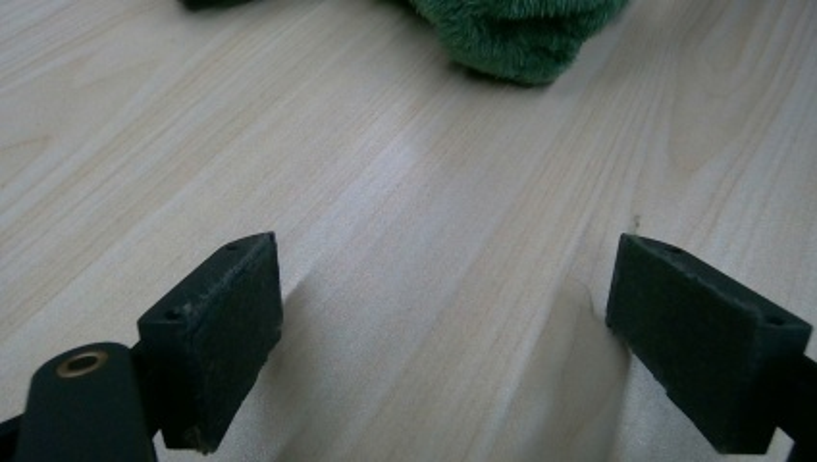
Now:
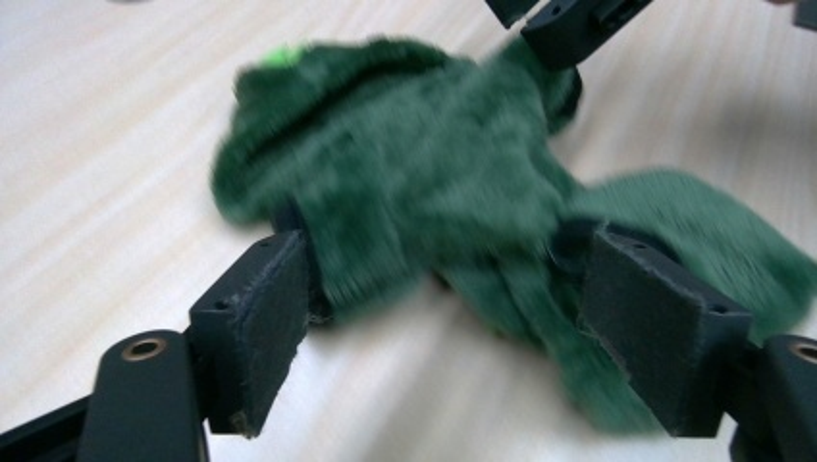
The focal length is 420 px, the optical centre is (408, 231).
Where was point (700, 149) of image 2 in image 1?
out of view
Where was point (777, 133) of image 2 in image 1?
out of view
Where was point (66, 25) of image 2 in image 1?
out of view
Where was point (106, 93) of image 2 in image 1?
out of view
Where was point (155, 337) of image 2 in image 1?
on the gripper
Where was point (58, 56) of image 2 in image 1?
out of view
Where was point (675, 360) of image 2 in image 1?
on the gripper
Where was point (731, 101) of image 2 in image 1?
out of view
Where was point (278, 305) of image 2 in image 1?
on the gripper
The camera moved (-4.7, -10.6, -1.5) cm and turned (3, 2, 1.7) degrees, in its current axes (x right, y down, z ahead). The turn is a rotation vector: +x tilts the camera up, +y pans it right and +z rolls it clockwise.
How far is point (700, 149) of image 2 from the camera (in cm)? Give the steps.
Same point in image 1: out of view, so can't triangulate
Depth ≈ 22.6 cm
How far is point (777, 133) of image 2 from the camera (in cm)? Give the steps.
Same point in image 1: out of view, so can't triangulate
Depth ≈ 23.3 cm
